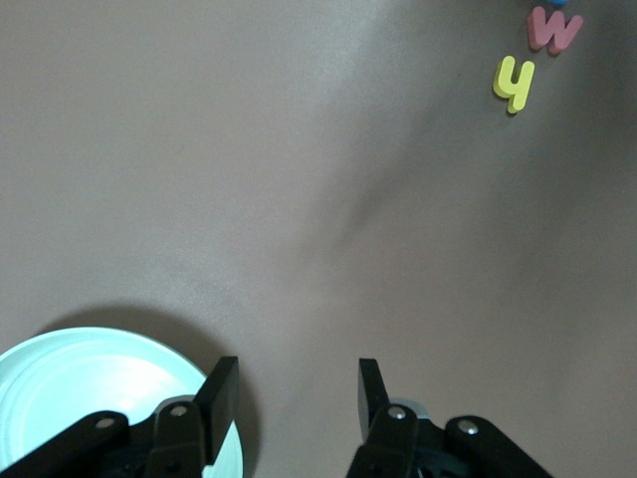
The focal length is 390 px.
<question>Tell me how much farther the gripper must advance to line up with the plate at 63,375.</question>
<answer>0.111 metres ahead.</answer>
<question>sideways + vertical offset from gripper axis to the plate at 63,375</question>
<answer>It's 0.178 metres to the left and 0.044 metres down.</answer>
